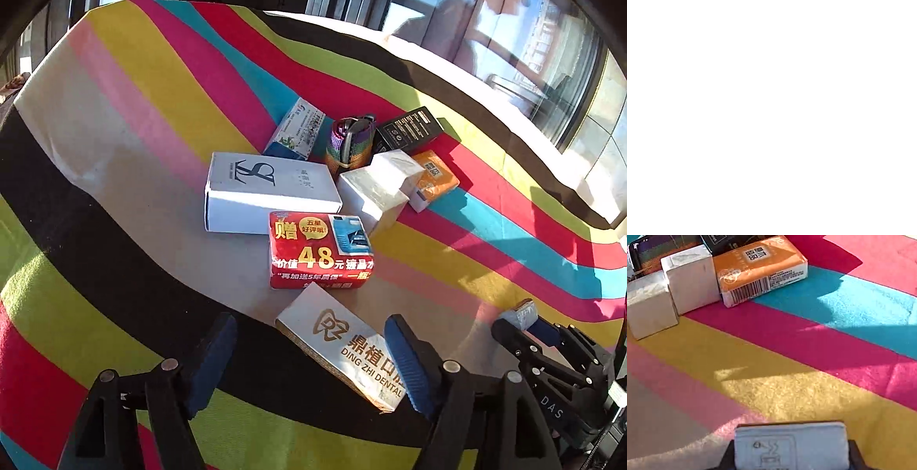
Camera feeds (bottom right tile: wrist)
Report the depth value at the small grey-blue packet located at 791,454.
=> Close to 9.6 cm.
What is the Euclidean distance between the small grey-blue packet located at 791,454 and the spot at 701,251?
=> approx 17.6 cm
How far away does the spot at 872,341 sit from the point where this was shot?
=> 17.5 cm from the camera.
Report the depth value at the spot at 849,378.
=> 15.5 cm from the camera.
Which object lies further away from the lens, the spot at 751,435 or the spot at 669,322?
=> That would be the spot at 669,322.
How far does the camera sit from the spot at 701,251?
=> Close to 20.3 cm.
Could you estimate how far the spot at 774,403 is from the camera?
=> It's about 14.6 cm away.
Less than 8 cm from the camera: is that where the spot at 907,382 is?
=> No.
